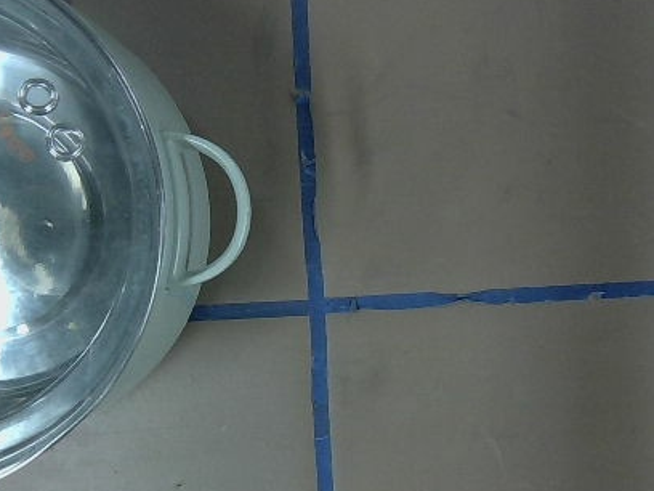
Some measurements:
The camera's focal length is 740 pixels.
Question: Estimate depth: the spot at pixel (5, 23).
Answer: 36.0 cm

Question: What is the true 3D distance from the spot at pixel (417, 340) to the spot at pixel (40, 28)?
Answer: 27.3 cm

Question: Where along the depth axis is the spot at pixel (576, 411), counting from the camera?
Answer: 46.6 cm

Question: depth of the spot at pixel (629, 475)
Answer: 46.7 cm

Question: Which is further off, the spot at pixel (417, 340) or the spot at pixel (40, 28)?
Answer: the spot at pixel (417, 340)

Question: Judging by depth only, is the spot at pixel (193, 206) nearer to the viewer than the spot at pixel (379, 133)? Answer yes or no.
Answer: yes

